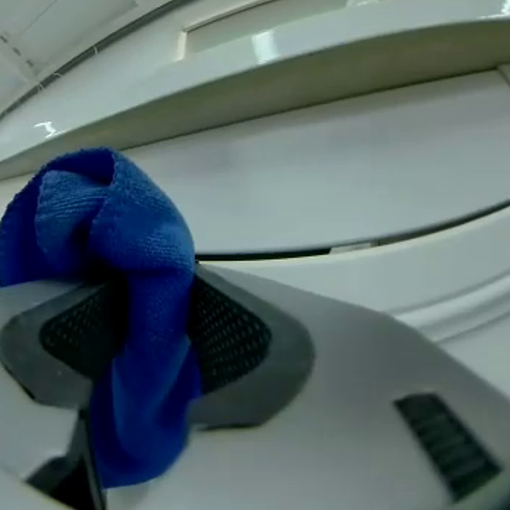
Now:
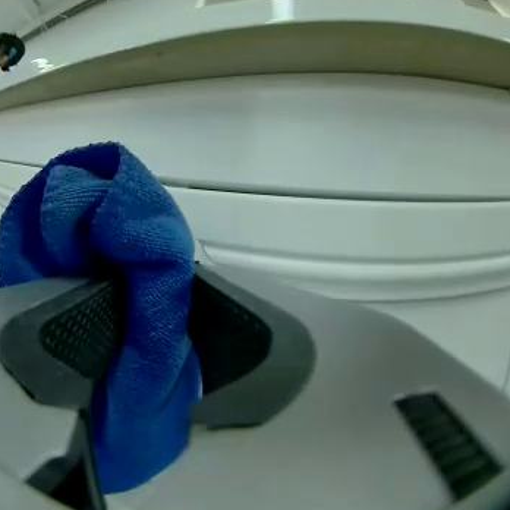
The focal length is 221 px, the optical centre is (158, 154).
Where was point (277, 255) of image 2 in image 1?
hidden
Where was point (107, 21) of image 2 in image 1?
[98, 73]
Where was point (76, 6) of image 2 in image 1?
[68, 63]
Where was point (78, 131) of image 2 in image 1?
hidden
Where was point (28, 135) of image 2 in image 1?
hidden
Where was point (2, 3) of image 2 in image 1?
out of view
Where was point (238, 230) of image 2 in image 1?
hidden
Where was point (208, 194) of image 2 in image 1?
hidden
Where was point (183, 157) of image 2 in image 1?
hidden
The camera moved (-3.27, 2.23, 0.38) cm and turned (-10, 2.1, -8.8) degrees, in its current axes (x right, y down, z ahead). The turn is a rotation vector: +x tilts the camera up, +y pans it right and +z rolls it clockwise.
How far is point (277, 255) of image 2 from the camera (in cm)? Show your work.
Match in image 1: hidden, so can't triangulate
Estimated depth ≈ 10.0 cm
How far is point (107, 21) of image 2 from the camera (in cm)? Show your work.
Match in image 1: (98, 73)
Lens distortion: too large to triangulate
Estimated depth ≈ 178.0 cm
